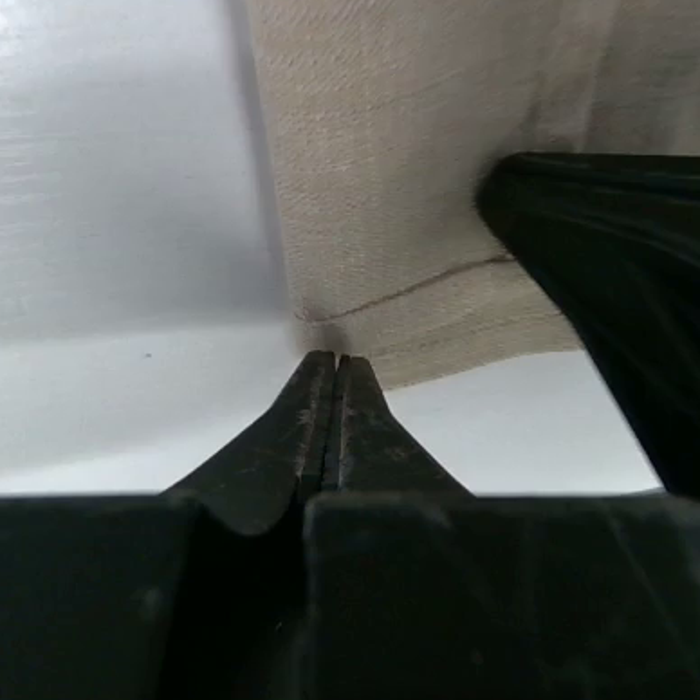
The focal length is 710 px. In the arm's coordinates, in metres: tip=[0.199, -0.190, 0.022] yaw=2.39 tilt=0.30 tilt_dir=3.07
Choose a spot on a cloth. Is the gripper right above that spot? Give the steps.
Cloth: pixel (462, 8)
Spot straight below the gripper: (329, 337)
Error right in the picture ≈ 0.024 m
Error up in the picture ≈ 0.069 m
Picture right, in the arm's axes = (cos(yaw), sin(yaw)) = (cos(2.39), sin(2.39)) = (-0.731, 0.683)
Picture up, in the arm's axes = (-sin(yaw), cos(yaw)) = (-0.683, -0.731)
Move = error right · picture right + error up · picture up = 0.024 · (-0.731, 0.683) + 0.069 · (-0.683, -0.731) = (-0.065, -0.034) m
Goal = tip + move = (0.199, -0.190) + (-0.065, -0.034) = (0.134, -0.224) m
Length of the move = √((-0.065)² + (-0.034)²) = 0.073 m
Lined up (within 0.02 m)? 0.073 ≥ 0.02, so no
